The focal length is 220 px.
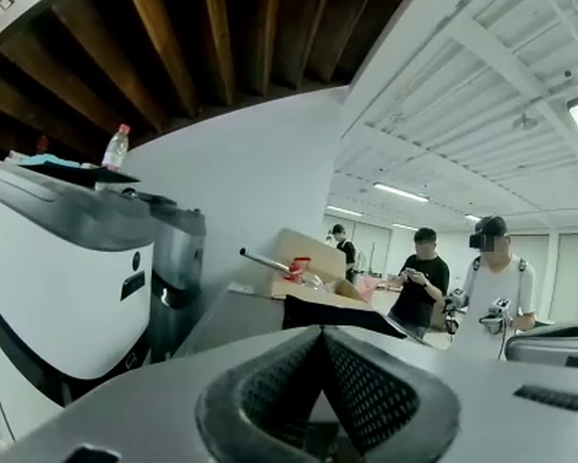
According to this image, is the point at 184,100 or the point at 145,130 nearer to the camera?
the point at 184,100

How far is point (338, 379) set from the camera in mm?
83

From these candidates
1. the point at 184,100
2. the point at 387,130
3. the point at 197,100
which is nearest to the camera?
the point at 184,100

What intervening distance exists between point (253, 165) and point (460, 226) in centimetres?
542.1

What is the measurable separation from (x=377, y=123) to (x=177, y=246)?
2.375 metres

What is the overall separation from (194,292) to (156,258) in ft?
1.035

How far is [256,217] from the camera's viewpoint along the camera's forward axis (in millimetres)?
1641

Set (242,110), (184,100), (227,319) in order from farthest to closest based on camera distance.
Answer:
1. (242,110)
2. (184,100)
3. (227,319)

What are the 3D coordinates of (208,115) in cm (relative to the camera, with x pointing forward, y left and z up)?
(149.0, 62.0, 86.1)

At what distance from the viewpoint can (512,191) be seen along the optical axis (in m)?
2.640

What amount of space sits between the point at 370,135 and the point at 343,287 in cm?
198.0

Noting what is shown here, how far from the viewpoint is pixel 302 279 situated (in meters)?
1.069

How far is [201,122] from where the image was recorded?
4.937 ft

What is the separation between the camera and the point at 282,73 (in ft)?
4.569

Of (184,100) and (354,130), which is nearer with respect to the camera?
(184,100)

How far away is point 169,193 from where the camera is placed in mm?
1512

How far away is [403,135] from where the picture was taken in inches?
90.70

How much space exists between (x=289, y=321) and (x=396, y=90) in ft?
6.243

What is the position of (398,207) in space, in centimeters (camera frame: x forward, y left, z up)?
(466.0, -253.5, 54.8)

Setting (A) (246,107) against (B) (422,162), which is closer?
(A) (246,107)

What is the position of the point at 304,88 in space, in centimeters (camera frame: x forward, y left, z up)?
(156.2, -9.7, 115.3)

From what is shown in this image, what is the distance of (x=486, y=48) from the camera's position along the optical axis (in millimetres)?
684

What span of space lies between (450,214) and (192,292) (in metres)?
5.374
